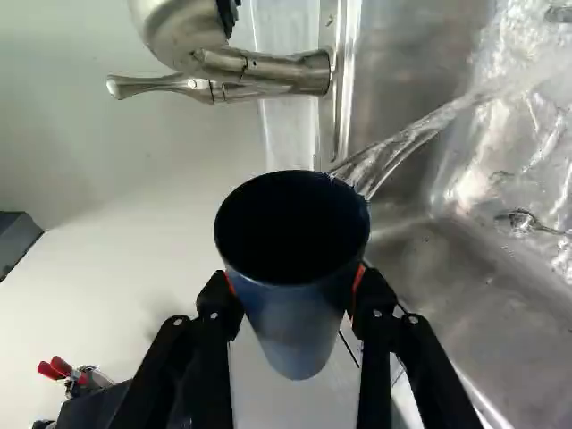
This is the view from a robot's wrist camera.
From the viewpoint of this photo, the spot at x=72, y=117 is 31.0 centimetres away.
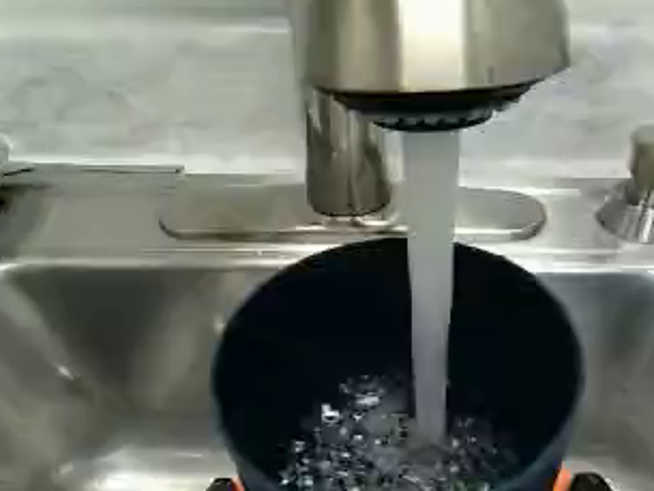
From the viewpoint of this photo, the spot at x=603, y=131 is 37.0 centimetres away.
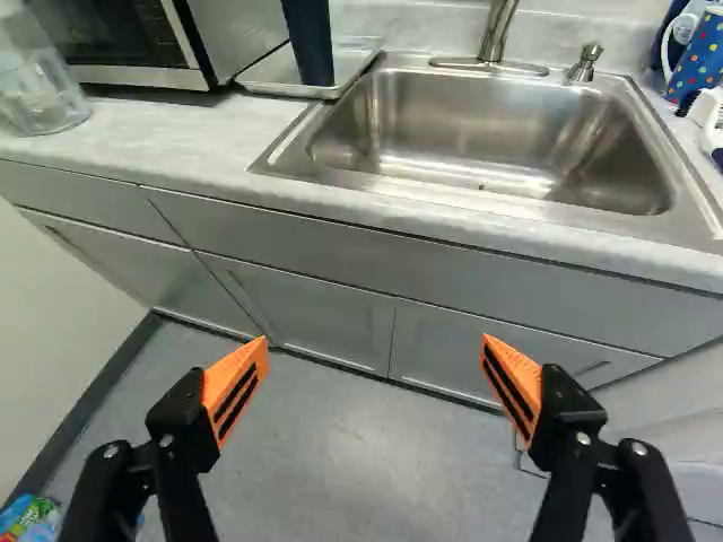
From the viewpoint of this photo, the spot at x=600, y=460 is 9.7 centimetres away.
